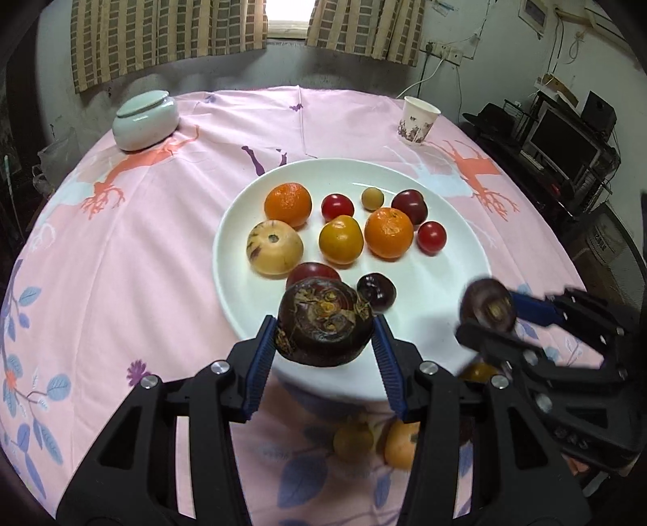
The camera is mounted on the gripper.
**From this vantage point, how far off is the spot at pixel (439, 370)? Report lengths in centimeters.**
About 7.2 cm from the camera.

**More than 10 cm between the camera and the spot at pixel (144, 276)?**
yes

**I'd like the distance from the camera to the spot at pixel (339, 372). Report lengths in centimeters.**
16.0 cm.

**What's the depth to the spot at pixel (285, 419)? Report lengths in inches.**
Approximately 5.6 in.

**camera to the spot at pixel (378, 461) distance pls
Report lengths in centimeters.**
Close to 12.5 cm.

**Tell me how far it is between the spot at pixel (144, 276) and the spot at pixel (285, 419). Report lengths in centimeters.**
~17.7 cm

